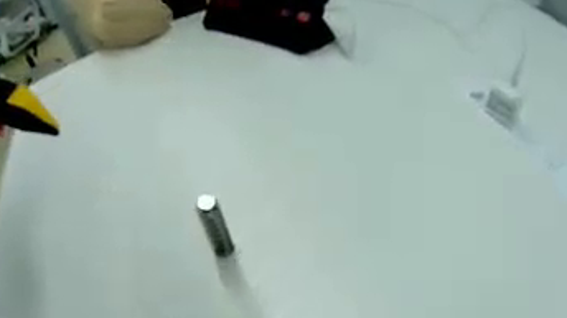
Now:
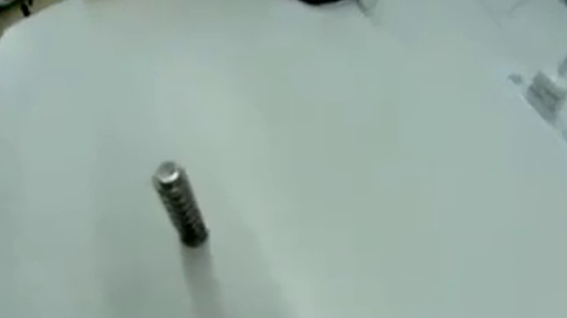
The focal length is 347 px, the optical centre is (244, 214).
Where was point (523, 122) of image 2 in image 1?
[483, 132]
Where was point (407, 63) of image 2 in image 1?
[381, 97]
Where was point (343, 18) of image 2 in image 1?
[327, 63]
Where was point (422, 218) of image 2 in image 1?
[394, 220]
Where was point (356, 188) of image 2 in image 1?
[341, 204]
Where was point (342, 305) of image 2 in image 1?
[335, 288]
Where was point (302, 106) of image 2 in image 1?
[296, 145]
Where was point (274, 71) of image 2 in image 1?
[272, 118]
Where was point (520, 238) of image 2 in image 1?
[478, 226]
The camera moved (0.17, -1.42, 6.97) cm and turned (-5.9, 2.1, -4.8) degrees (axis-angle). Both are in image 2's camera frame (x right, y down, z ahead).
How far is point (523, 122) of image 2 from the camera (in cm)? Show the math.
Match in image 1: (483, 132)
Lens distortion: too large to triangulate
Depth by eye ≈ 22.3 cm
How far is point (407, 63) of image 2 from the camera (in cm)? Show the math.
Match in image 1: (381, 97)
Lens distortion: too large to triangulate
Depth by eye ≈ 26.6 cm
